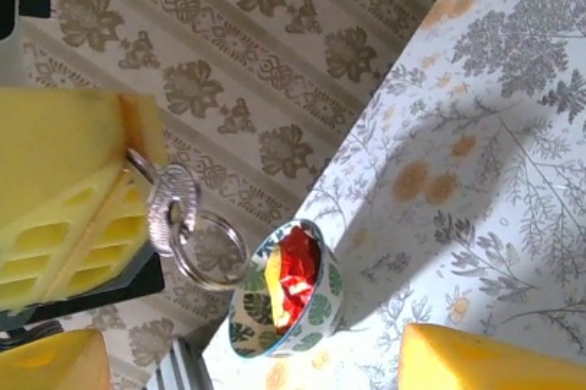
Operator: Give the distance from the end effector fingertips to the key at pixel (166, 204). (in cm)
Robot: About 2.9 cm straight-line.
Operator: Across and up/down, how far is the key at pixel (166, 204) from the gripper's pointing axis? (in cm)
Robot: Move the gripper 1.5 cm to the left and 2.1 cm up.
